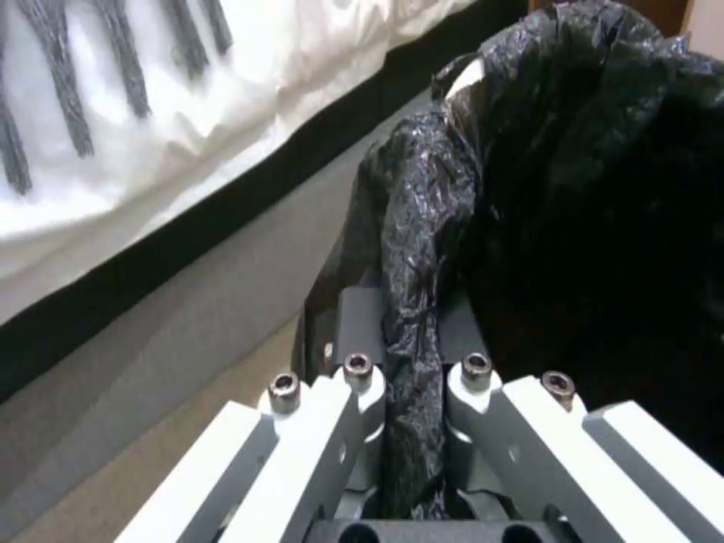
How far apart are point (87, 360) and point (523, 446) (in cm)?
54.9

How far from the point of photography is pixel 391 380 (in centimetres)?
9.4

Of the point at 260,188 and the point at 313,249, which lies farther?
the point at 313,249

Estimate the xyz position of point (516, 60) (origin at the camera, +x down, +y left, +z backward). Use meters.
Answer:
(-0.056, -0.053, -0.128)

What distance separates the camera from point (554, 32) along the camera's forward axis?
133mm

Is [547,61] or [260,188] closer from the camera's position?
[547,61]

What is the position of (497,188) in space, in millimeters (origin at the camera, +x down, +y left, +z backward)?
(-28, -56, -156)

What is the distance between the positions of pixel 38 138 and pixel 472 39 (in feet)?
3.20

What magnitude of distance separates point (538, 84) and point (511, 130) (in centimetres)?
1.5

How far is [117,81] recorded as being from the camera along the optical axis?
0.33 meters

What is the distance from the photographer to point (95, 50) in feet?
1.02

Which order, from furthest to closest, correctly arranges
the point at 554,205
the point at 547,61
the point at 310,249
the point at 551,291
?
the point at 310,249 → the point at 551,291 → the point at 554,205 → the point at 547,61

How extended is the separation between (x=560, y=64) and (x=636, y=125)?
40mm

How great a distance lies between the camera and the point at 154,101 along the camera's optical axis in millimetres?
350

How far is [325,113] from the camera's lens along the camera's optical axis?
62.5cm

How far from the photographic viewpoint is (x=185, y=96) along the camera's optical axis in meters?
0.37

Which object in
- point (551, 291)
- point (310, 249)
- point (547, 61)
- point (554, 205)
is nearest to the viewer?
point (547, 61)

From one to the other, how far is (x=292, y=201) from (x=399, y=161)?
522 millimetres

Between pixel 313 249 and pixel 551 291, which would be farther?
pixel 313 249

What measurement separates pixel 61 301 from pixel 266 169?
27.9cm

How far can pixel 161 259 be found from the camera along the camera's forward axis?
17.83 inches

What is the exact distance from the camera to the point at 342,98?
65.3cm

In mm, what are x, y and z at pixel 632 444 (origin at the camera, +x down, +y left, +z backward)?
(24, -51, -70)
